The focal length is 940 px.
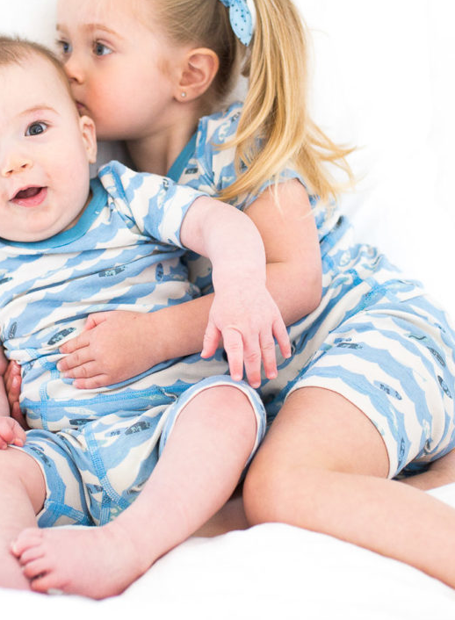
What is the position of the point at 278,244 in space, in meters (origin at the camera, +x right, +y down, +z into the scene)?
(0.06, -0.07, 1.06)

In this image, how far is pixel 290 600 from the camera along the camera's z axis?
2.18 feet

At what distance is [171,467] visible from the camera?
860 millimetres

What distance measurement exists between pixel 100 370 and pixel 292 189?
1.01ft

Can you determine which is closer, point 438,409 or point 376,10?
point 438,409

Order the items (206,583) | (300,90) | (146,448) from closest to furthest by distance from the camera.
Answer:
1. (206,583)
2. (146,448)
3. (300,90)

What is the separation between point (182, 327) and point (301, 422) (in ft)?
0.61

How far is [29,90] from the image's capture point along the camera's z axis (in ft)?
3.35

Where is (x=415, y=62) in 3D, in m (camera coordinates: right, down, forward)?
(0.25, -0.33, 1.24)

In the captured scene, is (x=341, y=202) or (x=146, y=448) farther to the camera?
(x=341, y=202)

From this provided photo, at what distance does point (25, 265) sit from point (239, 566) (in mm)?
470

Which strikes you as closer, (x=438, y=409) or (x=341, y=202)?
(x=438, y=409)

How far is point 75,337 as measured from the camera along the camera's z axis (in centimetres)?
101

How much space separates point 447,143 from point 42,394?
67cm

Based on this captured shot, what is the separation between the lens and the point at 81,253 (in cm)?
106

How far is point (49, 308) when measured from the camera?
104 centimetres

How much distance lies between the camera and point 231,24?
1.15 metres

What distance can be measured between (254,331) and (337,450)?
14cm

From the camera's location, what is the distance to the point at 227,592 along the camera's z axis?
69 centimetres

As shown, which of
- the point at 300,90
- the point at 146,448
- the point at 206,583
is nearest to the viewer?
the point at 206,583

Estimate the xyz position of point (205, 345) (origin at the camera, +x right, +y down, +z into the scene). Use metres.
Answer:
(-0.02, 0.03, 0.91)

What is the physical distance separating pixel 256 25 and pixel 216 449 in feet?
1.79

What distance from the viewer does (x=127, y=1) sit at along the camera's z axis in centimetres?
112
